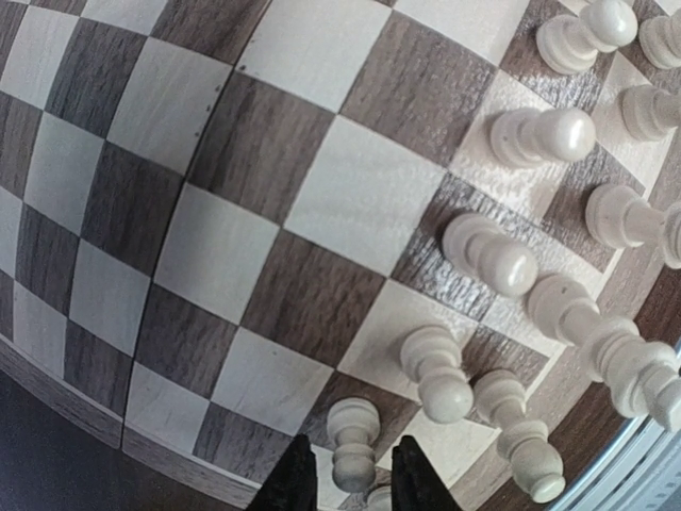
Along the camera's viewing axis, point (87, 253) is 8.9 centimetres out.
The camera is separated from point (117, 426) by 10.8 centimetres.
The 3D distance between point (362, 261) and point (449, 355) comes to 3.2 centimetres.
